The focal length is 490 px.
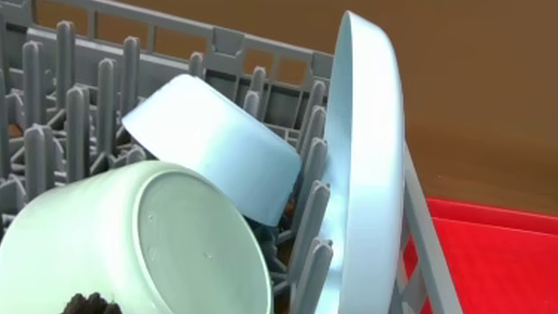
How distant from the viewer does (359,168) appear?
0.187m

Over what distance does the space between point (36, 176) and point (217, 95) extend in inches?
4.31

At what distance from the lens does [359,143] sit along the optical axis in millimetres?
189

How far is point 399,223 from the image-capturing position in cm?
18.7

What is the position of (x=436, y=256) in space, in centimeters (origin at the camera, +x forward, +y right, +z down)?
(23.5, 7.9, 5.0)

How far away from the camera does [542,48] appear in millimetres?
574

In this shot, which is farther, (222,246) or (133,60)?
(133,60)

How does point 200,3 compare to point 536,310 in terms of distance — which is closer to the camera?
point 536,310

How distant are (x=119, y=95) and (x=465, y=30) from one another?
0.399 m

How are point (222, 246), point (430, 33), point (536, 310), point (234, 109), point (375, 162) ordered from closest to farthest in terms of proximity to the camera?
point (375, 162), point (222, 246), point (234, 109), point (536, 310), point (430, 33)

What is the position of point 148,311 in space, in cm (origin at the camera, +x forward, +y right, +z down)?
(17.1, -4.3, 5.2)

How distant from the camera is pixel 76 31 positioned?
0.482m

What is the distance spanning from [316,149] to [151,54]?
0.220 metres

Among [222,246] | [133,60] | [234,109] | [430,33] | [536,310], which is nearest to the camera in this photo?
[222,246]

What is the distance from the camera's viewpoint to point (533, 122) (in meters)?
0.628

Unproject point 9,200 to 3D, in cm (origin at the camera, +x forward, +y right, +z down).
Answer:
(33.2, -16.7, 2.7)

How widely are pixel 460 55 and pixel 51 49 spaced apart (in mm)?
448

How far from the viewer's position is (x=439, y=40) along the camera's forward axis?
0.577m

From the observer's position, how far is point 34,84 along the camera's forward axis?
40.0cm

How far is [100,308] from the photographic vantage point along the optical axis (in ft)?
0.312

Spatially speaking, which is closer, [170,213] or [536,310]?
[170,213]

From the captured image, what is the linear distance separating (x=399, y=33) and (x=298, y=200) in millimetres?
317

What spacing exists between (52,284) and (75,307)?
96 mm
